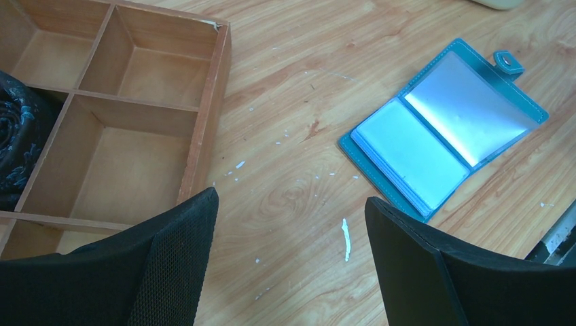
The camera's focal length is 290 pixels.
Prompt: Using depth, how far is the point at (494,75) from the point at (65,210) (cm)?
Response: 34.5 cm

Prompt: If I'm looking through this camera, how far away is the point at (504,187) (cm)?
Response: 27.9 cm

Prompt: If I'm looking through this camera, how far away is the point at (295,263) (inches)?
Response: 8.9 in

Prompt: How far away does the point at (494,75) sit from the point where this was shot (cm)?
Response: 24.2 cm

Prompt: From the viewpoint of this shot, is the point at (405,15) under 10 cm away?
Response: no

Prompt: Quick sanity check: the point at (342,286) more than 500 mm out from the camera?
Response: no

